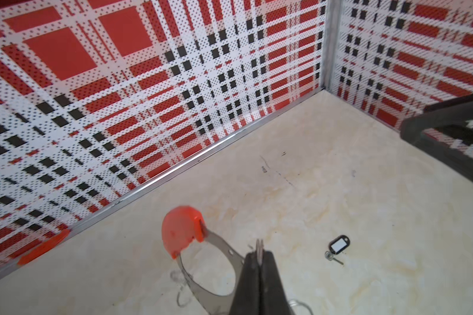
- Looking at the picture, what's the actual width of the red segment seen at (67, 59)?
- That'd be about 6.8 centimeters.
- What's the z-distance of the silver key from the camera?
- I'd estimate 40.2 centimeters.
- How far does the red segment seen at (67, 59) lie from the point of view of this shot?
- That's 36.8 centimeters.
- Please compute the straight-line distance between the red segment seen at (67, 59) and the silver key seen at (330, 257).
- roughly 61.8 centimeters
